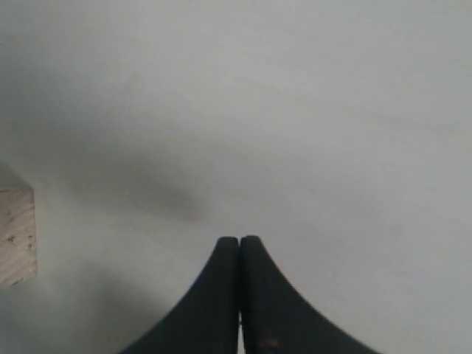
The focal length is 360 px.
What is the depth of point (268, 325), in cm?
6.9
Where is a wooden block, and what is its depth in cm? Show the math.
Location: (16, 236)
Opposite edges: (18, 176), (18, 282)
Size in the image = 282 - 176 = 106 px
True size ≈ 5.8 cm
Depth = focal length · true size / size in the image = 360 · 5.8 / 106 = 19.7 cm
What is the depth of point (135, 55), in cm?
17.4
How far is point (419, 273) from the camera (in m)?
0.128
